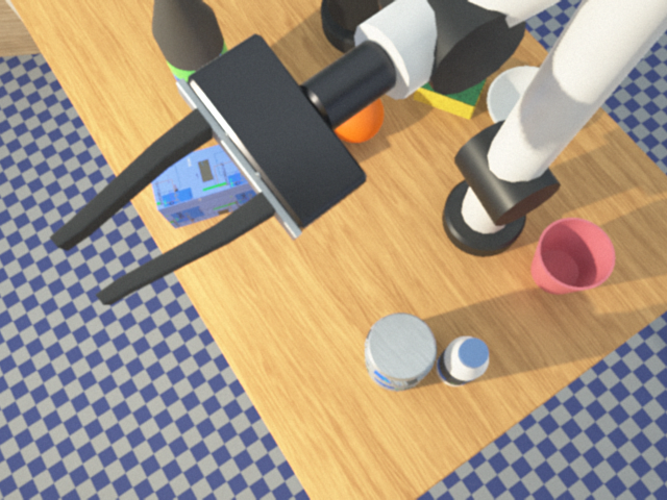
(1) What's the camera depth reading for the bottle at column 463, row 360?
[A] 57 cm
[B] 37 cm
Solution: A
(2) What is the distance between the surface at column 321, row 314 and the jar at column 399, row 351, measured point to point?
[A] 64 cm
[B] 32 cm
[C] 8 cm
[D] 16 cm
Solution: D
(3) Looking at this photo, would you say the cup at column 572, row 256 is nearer to the camera than the surface at column 3, row 338?
[A] Yes
[B] No
Solution: A
(4) Can you tell me which is farther away, the surface at column 240, row 182 or the jar at column 399, row 351?
[A] the jar at column 399, row 351
[B] the surface at column 240, row 182
Solution: B
